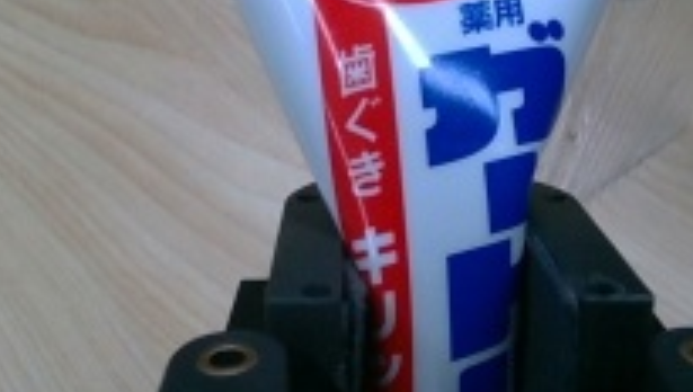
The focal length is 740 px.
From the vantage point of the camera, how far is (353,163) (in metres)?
0.08

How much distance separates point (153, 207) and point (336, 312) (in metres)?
0.20

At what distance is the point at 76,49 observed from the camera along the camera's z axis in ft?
0.98

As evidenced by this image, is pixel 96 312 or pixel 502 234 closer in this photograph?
pixel 502 234

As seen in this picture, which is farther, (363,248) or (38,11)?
(38,11)

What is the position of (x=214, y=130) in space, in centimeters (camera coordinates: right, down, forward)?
(-4.9, -2.5, 27.5)

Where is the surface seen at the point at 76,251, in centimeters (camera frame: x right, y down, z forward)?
(-9.1, 1.9, 24.9)

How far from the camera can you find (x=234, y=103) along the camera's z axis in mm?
281

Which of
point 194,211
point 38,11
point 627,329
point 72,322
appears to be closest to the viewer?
point 627,329

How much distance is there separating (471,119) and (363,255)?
0.02 metres

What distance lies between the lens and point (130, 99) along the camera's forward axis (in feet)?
0.93

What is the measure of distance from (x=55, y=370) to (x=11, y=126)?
102mm

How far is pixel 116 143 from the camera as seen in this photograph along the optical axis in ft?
0.90

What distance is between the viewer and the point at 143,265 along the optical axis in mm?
245

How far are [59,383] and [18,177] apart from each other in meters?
0.08

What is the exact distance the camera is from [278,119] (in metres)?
0.28

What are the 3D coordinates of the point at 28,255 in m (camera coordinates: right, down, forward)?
(-0.106, 0.020, 0.248)

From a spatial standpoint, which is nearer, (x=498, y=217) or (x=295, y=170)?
(x=498, y=217)

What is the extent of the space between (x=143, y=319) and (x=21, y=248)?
0.172 ft

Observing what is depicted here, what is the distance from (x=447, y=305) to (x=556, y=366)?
0.01m

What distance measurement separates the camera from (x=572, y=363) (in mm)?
73

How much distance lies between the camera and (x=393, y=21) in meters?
0.07

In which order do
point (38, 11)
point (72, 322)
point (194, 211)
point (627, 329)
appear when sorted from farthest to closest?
1. point (38, 11)
2. point (194, 211)
3. point (72, 322)
4. point (627, 329)
